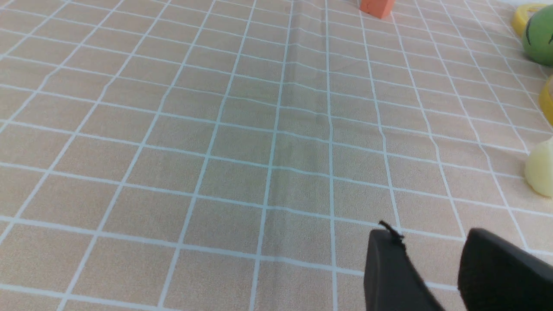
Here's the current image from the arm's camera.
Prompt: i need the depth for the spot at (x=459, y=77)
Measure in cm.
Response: about 48.3 cm

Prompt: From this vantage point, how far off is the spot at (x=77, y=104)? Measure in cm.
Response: about 30.1 cm

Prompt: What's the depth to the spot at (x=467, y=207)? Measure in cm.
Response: about 31.3 cm

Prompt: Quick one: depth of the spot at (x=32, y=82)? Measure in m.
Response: about 0.307 m

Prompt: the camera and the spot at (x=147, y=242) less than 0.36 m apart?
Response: yes

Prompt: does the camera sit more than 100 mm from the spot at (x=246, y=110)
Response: yes

